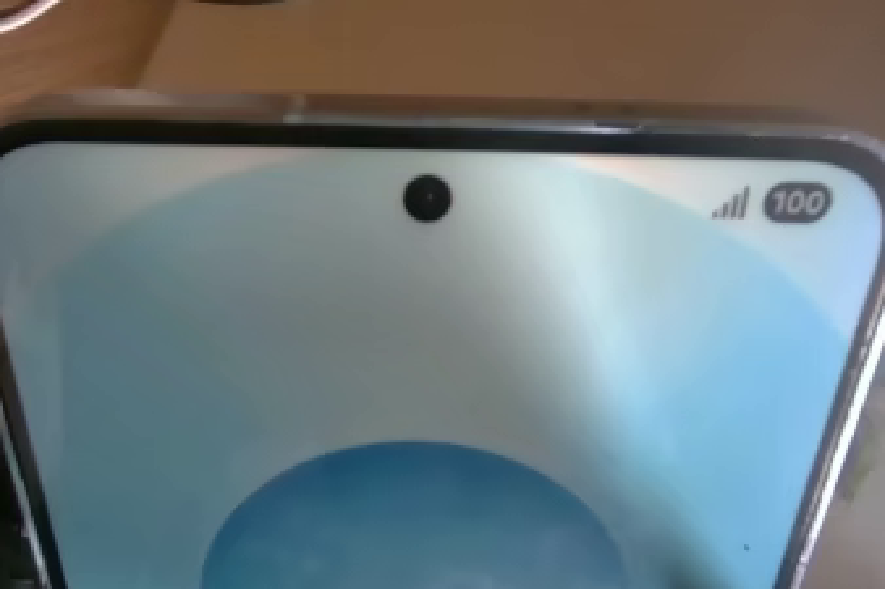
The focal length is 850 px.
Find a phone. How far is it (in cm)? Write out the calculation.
Position in the image: (428, 367)
Edge pixels: (20, 482), (829, 494)
Size in the image = √((829 − 20)² + (494 − 482)²) = 809 px
Real size ≈ 7.0 cm
Depth = focal length × real size / size in the image = 850 × 7.0 / 809 = 7.4 cm
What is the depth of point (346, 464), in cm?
7.2
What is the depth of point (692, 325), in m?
0.066
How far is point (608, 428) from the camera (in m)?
0.070
